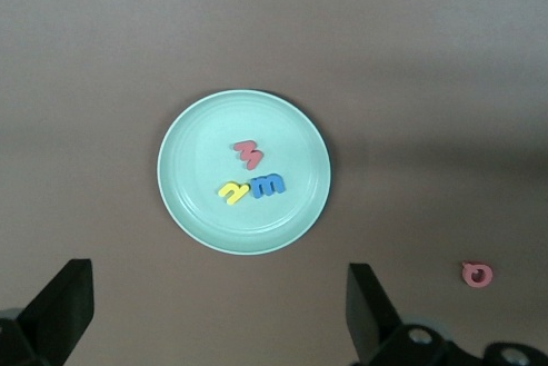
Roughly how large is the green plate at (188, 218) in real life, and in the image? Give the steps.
Real size ≈ 20.2 cm
Opposite edges: (183, 111), (304, 233)
Apparent size = sqrt((304 - 183)^2 + (233 - 111)^2) = 172 px
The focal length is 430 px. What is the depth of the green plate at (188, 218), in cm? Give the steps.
Distance from the camera = focal length * real size / apparent size = 430 * 20.2 / 172 = 50.5 cm
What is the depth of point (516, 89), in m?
0.483
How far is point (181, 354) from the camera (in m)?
0.586
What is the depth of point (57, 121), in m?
0.523
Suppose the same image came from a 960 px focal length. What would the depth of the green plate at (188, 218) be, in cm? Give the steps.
Distance from the camera = focal length * real size / apparent size = 960 * 20.2 / 172 = 112.7 cm
